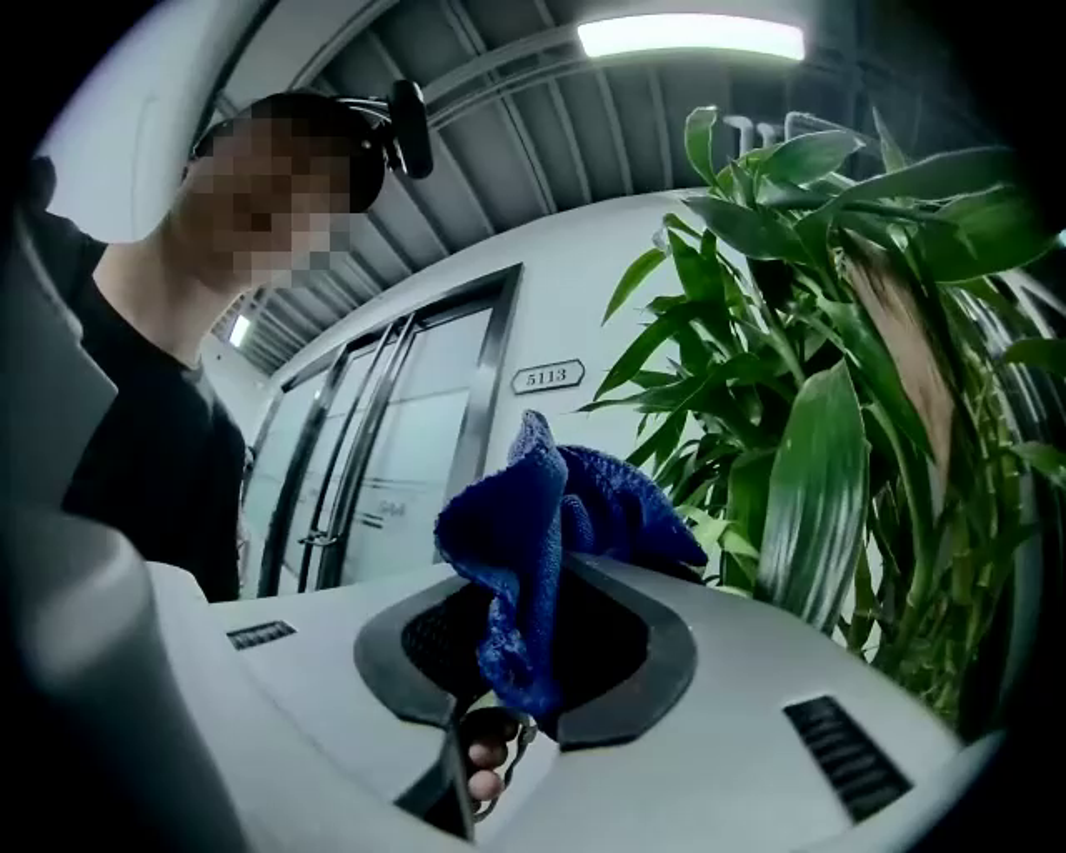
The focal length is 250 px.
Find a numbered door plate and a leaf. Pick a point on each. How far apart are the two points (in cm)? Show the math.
Numbered door plate: pixel (563, 374), depth ≈ 83.1 cm
Leaf: pixel (638, 270), depth ≈ 37.6 cm
Offset across the image ≈ 12.1 cm
Depth offset = 83.1 − 37.6 = 45.5 cm
Straight-line distance = √(offset across the image² + depth offset²) = √(12.1² + 45.5²) = 47.1 cm
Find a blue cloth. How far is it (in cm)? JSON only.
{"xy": [505, 532], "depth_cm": 8.0}
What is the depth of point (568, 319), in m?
0.94
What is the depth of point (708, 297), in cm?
23.5
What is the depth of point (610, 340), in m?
0.82
